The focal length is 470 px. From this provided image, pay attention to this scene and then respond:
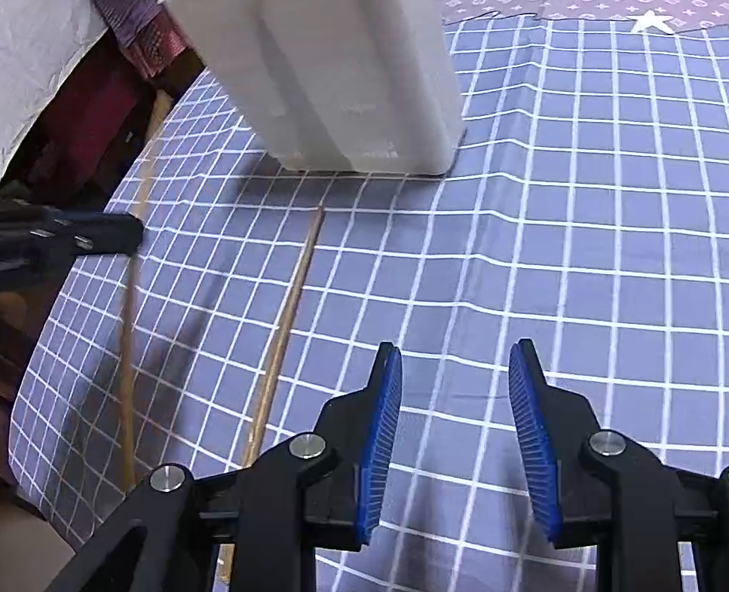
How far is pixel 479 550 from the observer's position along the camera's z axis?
0.171 metres

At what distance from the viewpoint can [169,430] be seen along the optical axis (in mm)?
264

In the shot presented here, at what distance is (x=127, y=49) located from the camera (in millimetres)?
1122

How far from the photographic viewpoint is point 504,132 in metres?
0.267

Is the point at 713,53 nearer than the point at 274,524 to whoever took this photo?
No

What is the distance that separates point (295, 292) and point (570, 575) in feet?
0.678

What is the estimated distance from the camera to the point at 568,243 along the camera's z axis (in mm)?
219

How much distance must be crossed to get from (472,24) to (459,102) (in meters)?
0.145

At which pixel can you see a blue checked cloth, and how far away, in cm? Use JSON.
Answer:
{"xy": [641, 217], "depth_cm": 20.7}

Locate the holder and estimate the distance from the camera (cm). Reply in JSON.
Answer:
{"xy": [332, 51], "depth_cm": 20.4}

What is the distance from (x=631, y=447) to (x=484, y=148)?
0.230m

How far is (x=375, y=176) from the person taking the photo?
0.960ft

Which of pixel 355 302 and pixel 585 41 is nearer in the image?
pixel 355 302

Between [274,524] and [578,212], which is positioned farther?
[578,212]

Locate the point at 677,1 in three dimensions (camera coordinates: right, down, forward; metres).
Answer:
(0.262, -0.254, 0.273)

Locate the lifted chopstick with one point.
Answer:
(133,277)

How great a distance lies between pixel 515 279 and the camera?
8.76 inches

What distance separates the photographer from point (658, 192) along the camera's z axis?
209 millimetres

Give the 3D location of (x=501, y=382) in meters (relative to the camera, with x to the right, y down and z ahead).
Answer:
(0.061, 0.040, 0.202)

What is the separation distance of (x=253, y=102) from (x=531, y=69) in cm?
19.4
